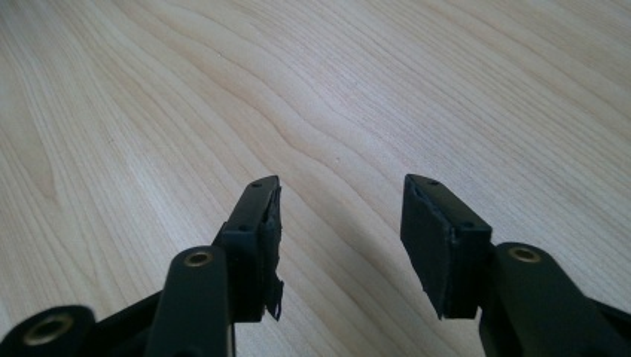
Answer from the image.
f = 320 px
[request] Are the camera and the spot at pixel column 564, row 213 separated by more than 2 in?
[reply] yes
[request] Are the camera and the spot at pixel column 564, row 109 separated by more than 9 in?
[reply] no
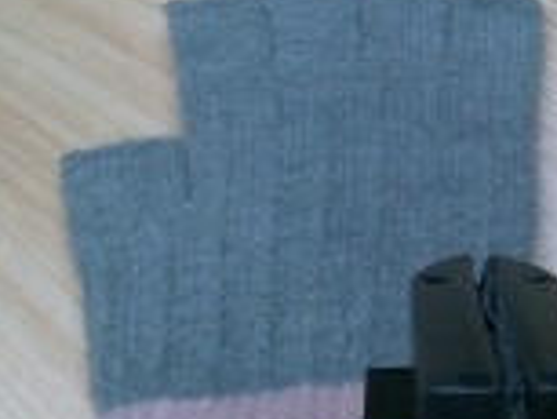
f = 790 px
[request] Are the camera and the spot at pixel column 344, row 409 separated by more than 4.1 in?
[reply] yes
[request] Are the camera and the spot at pixel column 376, row 154 separated by more than 3 in?
[reply] yes
